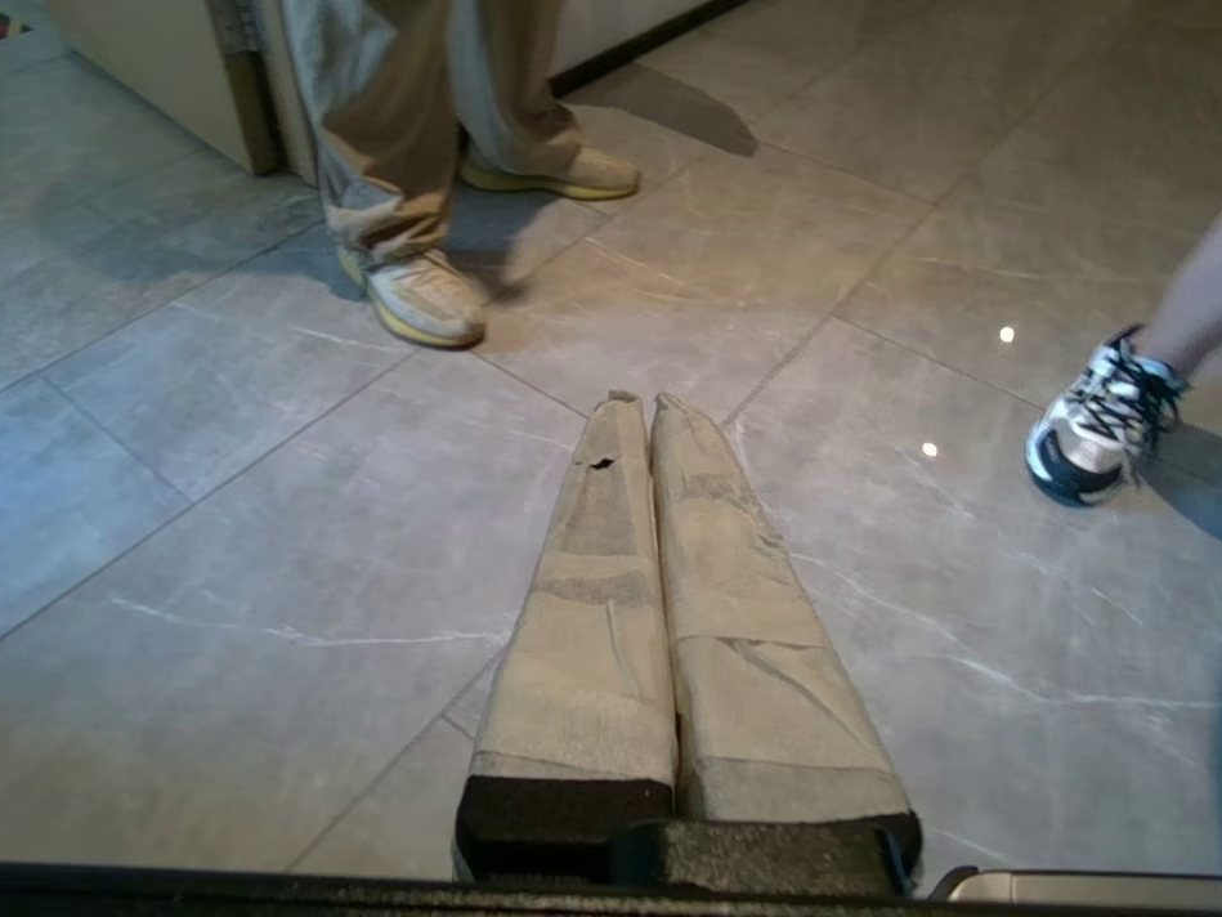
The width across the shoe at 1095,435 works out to 4.7 inches.
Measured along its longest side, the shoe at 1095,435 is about 7.8 inches.
